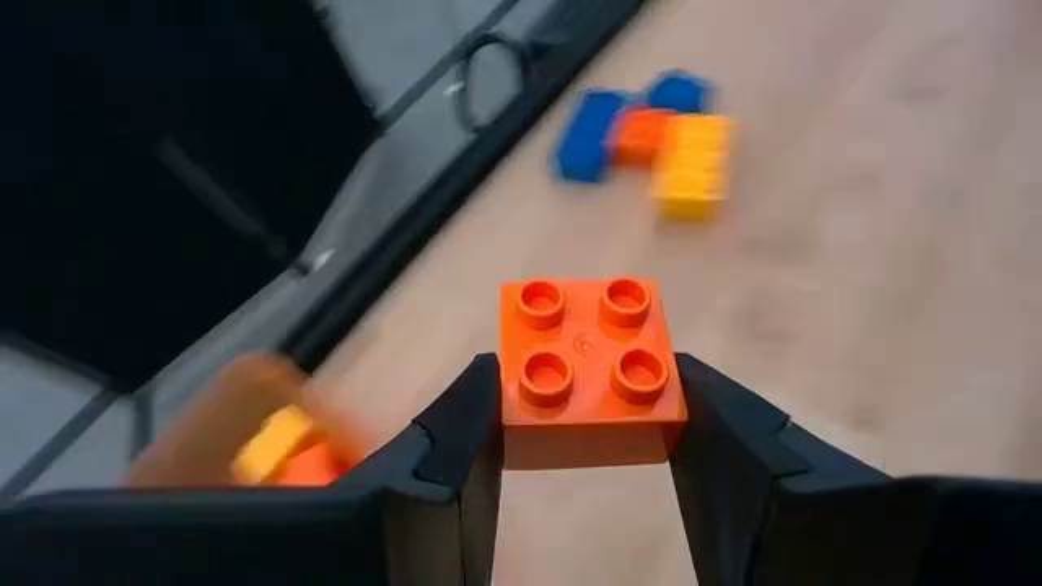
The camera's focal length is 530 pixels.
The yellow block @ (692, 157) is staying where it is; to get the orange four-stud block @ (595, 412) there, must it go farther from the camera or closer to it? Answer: Farther
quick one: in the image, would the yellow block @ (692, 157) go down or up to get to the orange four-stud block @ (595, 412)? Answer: Down
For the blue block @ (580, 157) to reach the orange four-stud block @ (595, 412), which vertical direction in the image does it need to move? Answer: Down
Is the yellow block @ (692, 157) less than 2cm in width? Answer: Nope
